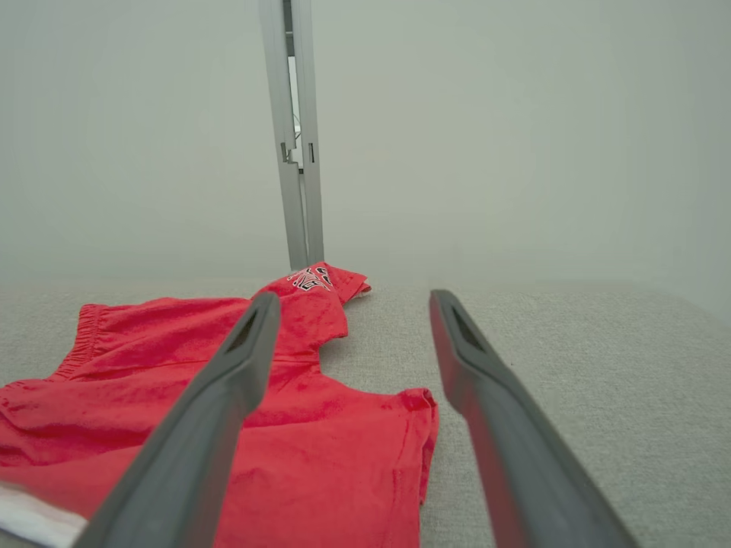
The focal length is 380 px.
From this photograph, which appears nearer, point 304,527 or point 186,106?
point 304,527

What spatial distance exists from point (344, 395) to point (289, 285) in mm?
121

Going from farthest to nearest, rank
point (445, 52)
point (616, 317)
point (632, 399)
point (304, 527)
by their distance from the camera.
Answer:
point (445, 52) → point (616, 317) → point (632, 399) → point (304, 527)

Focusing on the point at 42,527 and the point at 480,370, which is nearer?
the point at 480,370

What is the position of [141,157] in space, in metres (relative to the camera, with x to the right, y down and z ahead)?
(-0.441, -0.229, 0.704)

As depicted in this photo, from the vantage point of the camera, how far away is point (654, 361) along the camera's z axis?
343mm

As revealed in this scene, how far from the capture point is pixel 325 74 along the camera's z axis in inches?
25.25

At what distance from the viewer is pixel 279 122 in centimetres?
67.6

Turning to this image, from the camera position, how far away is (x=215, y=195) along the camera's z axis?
733 millimetres

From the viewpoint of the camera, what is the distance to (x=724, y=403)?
0.301 metres

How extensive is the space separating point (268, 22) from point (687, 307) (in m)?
0.724

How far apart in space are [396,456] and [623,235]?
0.734 metres

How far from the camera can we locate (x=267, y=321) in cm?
9.6

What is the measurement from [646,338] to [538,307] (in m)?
0.099

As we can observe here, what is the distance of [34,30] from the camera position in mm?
605

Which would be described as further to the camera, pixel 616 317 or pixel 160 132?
pixel 160 132

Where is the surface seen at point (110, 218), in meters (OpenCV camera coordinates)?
(-0.544, -0.118, 0.760)

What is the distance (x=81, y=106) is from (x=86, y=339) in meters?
0.602

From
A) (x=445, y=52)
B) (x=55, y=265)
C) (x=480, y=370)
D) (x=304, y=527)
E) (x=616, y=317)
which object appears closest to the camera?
(x=480, y=370)

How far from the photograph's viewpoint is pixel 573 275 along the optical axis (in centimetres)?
78.7

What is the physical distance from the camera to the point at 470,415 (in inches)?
3.24

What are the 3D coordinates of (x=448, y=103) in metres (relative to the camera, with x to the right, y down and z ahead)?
(0.144, -0.296, 0.658)

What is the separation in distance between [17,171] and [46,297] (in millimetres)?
499
